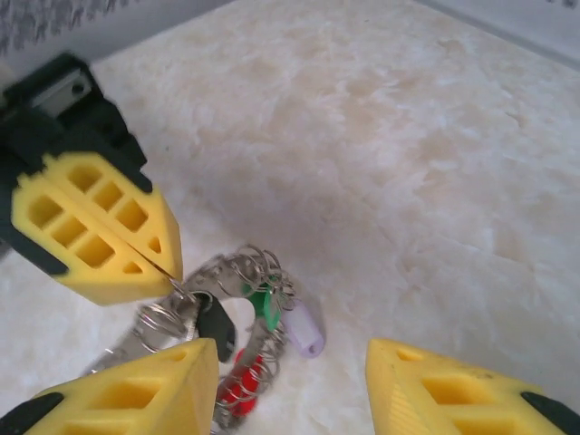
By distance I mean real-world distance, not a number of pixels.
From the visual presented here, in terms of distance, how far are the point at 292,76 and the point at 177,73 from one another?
17.6 cm

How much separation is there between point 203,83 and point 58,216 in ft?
1.343

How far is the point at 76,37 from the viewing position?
0.592 metres

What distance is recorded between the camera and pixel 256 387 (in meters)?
0.254

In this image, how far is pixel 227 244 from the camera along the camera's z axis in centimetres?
34.1

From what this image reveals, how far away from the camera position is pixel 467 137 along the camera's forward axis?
376 mm

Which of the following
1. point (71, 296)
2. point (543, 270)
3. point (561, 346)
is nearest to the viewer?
point (561, 346)

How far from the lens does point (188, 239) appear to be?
13.78 inches

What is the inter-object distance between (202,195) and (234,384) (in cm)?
20.2

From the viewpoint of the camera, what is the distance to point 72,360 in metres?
0.296

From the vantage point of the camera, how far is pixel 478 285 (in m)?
0.286

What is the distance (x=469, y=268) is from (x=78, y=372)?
1.097 ft

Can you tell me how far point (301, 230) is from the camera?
0.339m

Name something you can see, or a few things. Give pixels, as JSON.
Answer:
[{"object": "keyring", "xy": [207, 272]}]

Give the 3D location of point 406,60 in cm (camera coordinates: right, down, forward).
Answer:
(15.3, -21.2, 46.7)

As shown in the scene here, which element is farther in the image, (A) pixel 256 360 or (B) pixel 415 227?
(B) pixel 415 227

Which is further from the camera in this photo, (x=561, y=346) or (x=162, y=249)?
(x=561, y=346)

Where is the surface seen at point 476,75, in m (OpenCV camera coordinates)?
(0.226, -0.177, 0.430)
